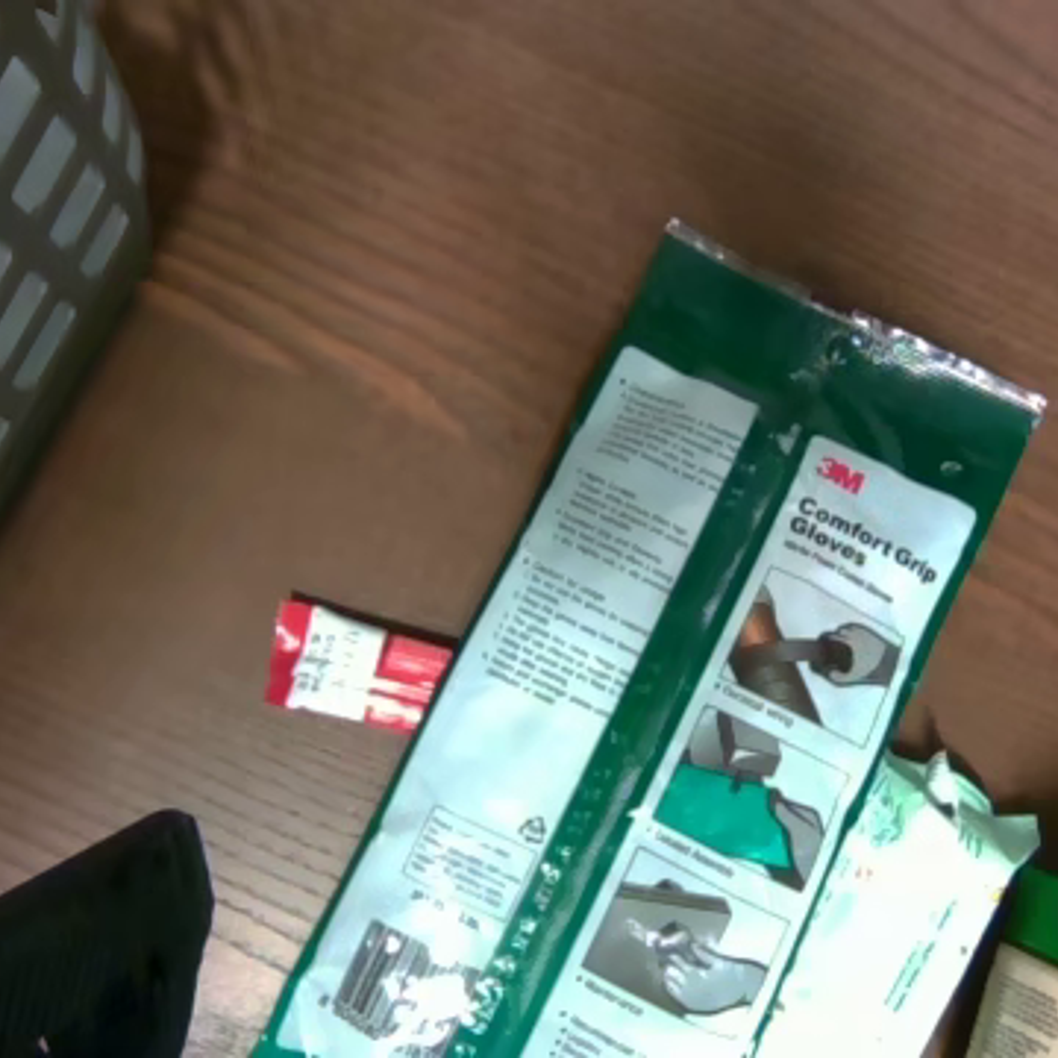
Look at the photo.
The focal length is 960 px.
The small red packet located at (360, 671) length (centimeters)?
It's about 5.4 centimeters long.
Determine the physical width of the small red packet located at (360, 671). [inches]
I'd estimate 1.3 inches.
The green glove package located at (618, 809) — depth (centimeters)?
Its depth is about 29.0 centimeters.
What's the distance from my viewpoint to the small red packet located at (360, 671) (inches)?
Estimated at 11.8 inches.
